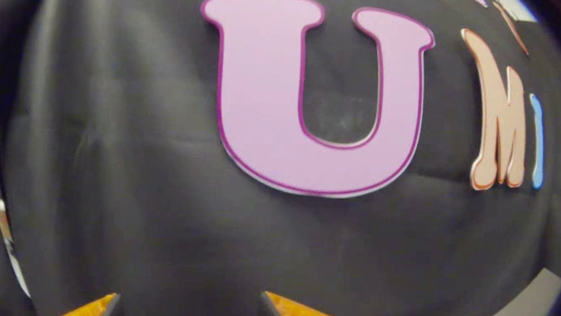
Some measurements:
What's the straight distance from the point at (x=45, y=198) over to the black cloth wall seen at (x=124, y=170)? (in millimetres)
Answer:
About 107 millimetres.
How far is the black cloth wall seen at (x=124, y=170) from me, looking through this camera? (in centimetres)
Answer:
It's 28.3 centimetres away.
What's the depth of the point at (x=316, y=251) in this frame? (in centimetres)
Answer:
Roughly 33.7 centimetres.
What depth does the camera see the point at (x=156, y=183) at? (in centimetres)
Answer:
It's 29.5 centimetres away.
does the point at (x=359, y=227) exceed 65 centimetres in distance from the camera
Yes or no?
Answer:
no
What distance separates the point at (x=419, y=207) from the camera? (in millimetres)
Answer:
About 347 millimetres from the camera.
